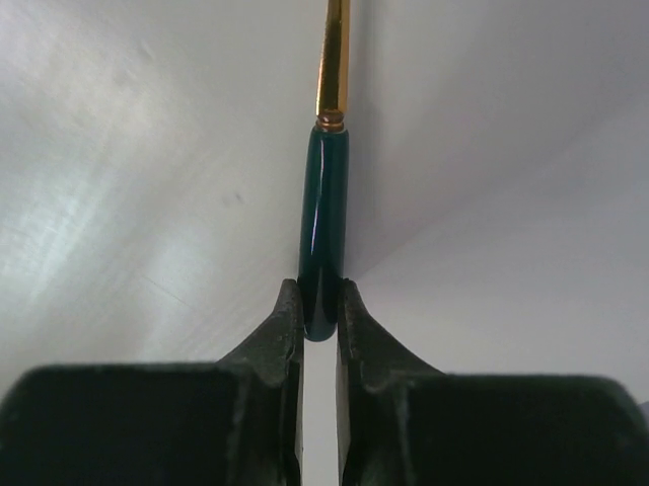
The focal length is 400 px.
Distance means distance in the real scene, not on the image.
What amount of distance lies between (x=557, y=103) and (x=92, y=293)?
0.588ft

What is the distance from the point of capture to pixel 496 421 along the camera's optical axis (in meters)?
0.031

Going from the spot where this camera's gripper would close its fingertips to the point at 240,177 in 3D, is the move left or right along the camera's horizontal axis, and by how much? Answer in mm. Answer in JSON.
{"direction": "left", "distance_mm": 26}

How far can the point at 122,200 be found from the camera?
133 millimetres

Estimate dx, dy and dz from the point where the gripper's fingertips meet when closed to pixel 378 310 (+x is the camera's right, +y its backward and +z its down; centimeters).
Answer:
(2.3, -1.7, 1.2)

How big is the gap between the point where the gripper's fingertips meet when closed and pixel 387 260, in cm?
2.7

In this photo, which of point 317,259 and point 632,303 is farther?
point 632,303

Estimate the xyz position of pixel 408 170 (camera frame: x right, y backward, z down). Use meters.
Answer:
(0.025, -0.126, -0.023)

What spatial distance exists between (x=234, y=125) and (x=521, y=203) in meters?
0.097

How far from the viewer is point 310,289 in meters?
0.135

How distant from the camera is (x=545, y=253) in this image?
0.148 m

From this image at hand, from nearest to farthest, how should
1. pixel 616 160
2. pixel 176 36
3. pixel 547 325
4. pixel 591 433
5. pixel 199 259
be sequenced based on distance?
pixel 591 433, pixel 176 36, pixel 616 160, pixel 199 259, pixel 547 325

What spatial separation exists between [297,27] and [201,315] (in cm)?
11.9

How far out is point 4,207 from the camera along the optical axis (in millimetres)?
135

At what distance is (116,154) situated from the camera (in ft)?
0.401

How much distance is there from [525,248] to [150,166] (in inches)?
5.26

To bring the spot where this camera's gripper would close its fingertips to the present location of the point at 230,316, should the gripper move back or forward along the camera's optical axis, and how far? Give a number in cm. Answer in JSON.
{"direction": "forward", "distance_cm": 2.0}

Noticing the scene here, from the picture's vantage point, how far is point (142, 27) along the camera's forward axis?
10.0 cm

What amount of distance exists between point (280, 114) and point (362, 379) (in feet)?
0.264

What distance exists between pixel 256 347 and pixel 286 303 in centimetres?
3.1

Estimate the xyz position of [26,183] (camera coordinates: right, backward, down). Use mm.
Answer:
(-99, -129, -19)

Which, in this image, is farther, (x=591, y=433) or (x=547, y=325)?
(x=547, y=325)

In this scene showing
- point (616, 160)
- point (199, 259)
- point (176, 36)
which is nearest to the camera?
point (176, 36)

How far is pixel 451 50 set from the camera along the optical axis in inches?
4.08

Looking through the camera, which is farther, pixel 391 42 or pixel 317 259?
pixel 317 259

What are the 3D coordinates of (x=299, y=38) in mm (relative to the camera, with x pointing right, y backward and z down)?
(-7, -102, -53)

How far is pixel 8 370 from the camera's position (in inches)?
7.66
